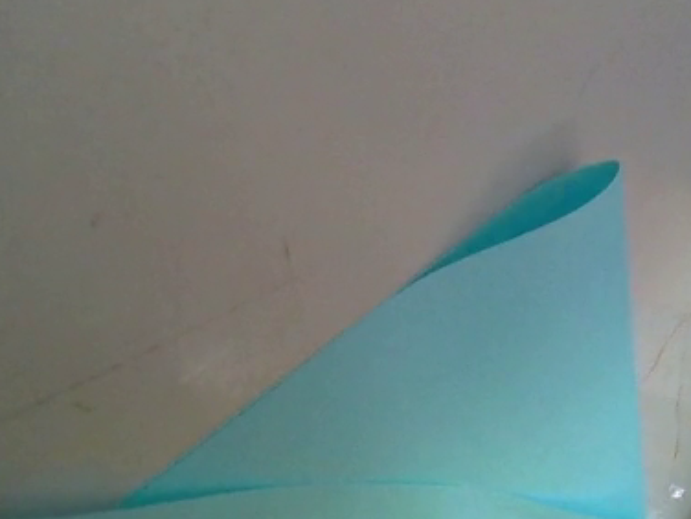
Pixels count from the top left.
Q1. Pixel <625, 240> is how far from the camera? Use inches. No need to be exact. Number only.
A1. 4

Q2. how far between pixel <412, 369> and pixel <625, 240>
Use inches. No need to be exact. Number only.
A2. 2

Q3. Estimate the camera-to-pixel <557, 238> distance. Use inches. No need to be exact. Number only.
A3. 4

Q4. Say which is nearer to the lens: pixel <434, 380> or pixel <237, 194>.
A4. pixel <237, 194>

